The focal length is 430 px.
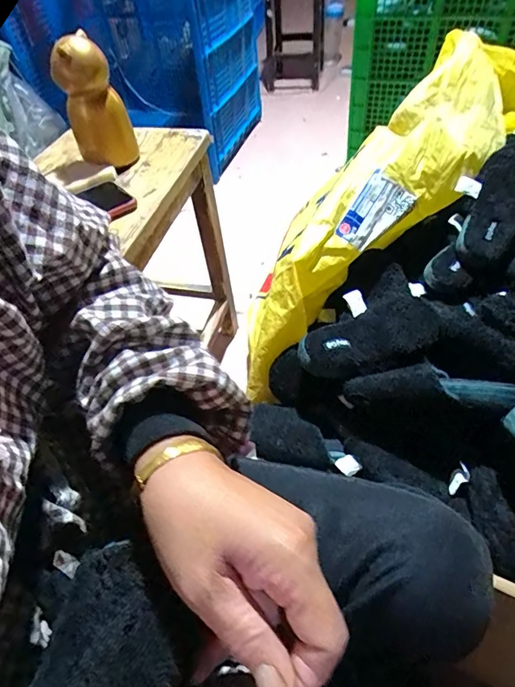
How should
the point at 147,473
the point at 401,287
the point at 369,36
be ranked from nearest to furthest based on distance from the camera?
the point at 147,473 < the point at 401,287 < the point at 369,36

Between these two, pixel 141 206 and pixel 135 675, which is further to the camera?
pixel 141 206

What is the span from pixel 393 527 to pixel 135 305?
0.728ft

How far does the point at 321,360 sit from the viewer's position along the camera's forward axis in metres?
0.609

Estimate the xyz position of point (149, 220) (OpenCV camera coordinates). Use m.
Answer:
(-0.138, -0.157, 0.549)

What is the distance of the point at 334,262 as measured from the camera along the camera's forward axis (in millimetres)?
684

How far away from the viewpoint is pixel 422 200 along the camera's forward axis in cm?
73.5

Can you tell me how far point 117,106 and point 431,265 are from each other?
0.561m

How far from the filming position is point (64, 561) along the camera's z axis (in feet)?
0.933

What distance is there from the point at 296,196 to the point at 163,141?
1.223m

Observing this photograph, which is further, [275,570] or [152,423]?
[152,423]

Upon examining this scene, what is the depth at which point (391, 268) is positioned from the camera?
73.6cm

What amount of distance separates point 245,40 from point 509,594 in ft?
5.901

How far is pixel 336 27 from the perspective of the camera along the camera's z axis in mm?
2194

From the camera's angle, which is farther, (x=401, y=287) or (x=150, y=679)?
(x=401, y=287)

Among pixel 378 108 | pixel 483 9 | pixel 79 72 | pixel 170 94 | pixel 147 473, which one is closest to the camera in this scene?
pixel 147 473

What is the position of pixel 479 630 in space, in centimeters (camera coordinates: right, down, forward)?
(13.7, 17.7, 26.5)

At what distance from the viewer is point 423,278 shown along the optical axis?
0.773m

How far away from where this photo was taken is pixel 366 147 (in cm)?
76.4

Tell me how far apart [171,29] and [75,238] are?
194.5 cm

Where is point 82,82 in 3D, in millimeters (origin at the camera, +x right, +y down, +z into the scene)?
(-224, -333, 551)

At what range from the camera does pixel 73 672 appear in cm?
20.9

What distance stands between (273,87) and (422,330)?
182.6 cm
